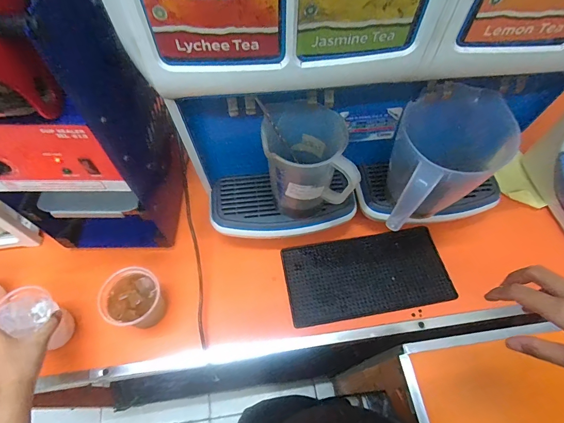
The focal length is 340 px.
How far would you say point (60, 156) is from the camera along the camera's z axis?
403mm

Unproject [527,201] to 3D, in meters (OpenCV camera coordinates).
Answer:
(0.511, -0.021, 0.699)

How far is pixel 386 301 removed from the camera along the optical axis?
61.6 centimetres

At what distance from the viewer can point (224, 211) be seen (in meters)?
0.60

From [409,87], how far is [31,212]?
603 mm

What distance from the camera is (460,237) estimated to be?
85.4 cm

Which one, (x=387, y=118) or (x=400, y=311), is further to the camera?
(x=400, y=311)

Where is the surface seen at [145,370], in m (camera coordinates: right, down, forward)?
(-0.231, 0.270, 0.571)

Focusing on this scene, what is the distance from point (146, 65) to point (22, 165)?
0.25 m

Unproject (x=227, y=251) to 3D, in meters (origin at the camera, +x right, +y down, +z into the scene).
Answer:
(-0.103, 0.076, 0.637)

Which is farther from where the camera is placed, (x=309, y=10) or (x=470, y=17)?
(x=470, y=17)

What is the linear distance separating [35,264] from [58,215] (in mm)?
170

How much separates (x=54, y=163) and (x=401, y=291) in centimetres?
57.5

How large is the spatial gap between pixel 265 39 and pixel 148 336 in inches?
20.93

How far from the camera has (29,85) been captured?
1.036 ft

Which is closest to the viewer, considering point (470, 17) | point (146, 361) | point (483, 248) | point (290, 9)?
point (290, 9)

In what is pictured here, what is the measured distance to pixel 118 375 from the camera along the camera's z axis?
1.806 feet

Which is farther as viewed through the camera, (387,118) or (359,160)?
(359,160)

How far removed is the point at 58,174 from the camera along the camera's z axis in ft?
1.42

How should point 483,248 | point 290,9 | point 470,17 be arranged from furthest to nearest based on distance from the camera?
point 483,248 → point 470,17 → point 290,9

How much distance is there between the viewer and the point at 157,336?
1.973 feet

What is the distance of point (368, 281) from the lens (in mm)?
629

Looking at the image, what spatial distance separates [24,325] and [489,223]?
3.005 ft
